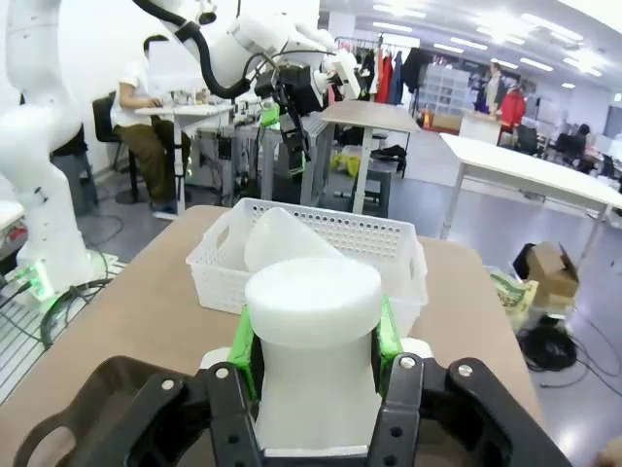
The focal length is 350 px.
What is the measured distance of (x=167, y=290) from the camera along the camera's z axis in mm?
466

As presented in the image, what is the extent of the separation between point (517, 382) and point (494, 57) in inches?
235.12

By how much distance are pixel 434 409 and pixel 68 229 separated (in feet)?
2.385

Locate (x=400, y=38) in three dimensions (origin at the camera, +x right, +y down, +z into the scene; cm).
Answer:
(142.4, -326.3, 486.6)

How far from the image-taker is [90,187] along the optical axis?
239.3 cm

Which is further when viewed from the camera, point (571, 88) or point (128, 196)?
point (571, 88)

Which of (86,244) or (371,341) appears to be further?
(86,244)

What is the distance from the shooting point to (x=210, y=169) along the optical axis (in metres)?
3.022

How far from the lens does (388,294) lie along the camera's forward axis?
50.2cm

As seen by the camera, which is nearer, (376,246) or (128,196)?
(376,246)

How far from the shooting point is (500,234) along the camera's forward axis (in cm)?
291.2

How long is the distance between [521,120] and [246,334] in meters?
6.170

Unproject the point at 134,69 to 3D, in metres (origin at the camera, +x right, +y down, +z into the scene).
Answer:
(-1.286, -1.253, 2.114)

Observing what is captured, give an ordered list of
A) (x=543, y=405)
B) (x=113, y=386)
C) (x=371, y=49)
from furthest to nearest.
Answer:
(x=371, y=49)
(x=543, y=405)
(x=113, y=386)

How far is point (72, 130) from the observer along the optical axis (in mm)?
554

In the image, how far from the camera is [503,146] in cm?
486.7

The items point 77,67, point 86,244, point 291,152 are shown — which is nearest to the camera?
point 291,152

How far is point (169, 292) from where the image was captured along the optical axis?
18.24 inches

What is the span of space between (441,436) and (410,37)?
19.313 feet

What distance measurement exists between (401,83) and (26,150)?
398.1 centimetres

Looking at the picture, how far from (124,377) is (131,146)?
2.362 meters

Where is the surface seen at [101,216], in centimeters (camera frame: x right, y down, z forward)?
(-162.0, -20.0, 237.7)

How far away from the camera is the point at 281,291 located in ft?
0.408
